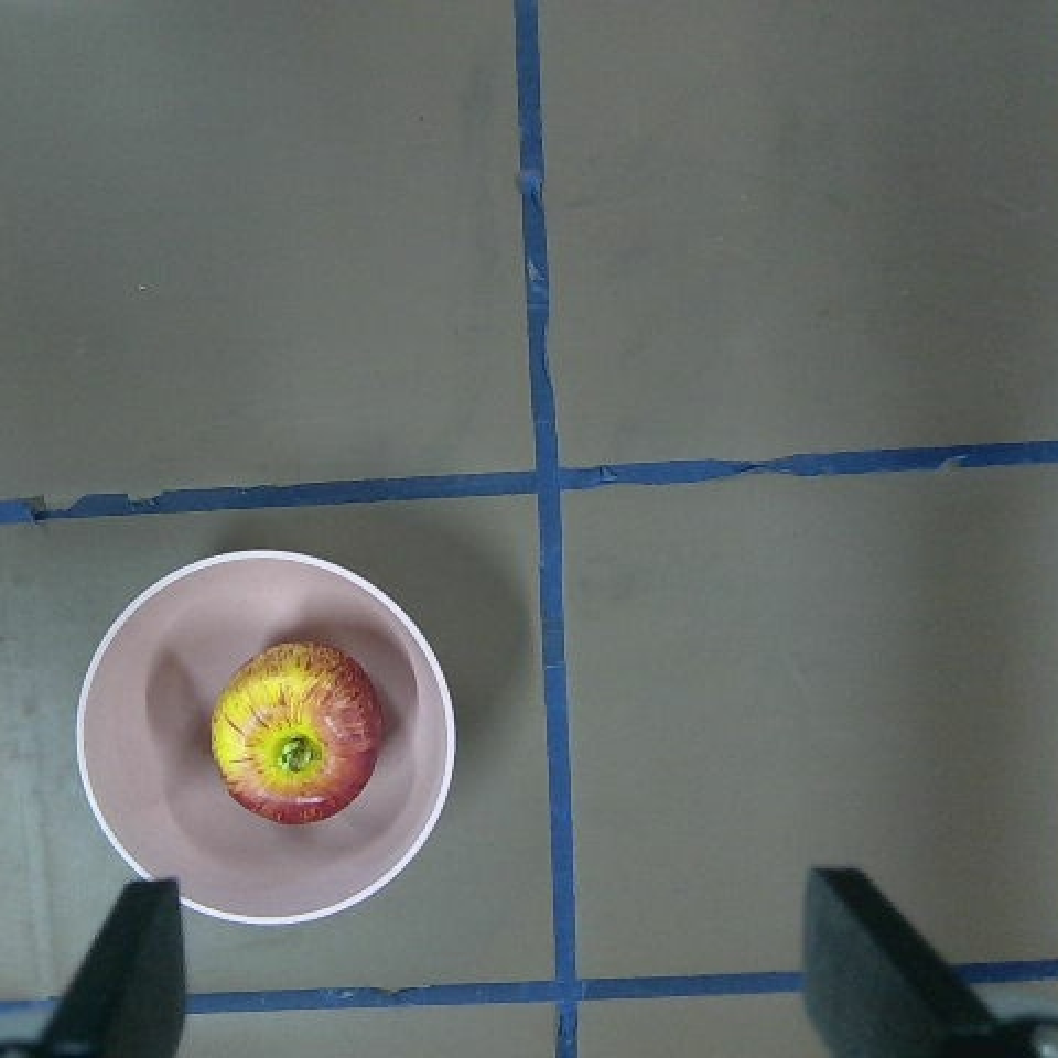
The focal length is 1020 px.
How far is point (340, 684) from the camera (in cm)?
41.5
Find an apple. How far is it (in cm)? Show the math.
Position in the image: (296, 726)
Edges: (297, 642), (297, 823)
Size in the image = 823 - 642 = 181 px
True size ≈ 7.3 cm
Distance from the camera = focal length · true size / size in the image = 1020 · 7.3 / 181 = 41.1 cm
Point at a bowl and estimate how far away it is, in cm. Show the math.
Position in the image: (168, 655)
Edges: (78, 737), (455, 737)
Size in the image = 455 - 78 = 377 px
True size ≈ 15.0 cm
Distance from the camera = focal length · true size / size in the image = 1020 · 15.0 / 377 = 40.6 cm
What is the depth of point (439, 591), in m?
0.46
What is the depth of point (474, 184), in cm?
44.3
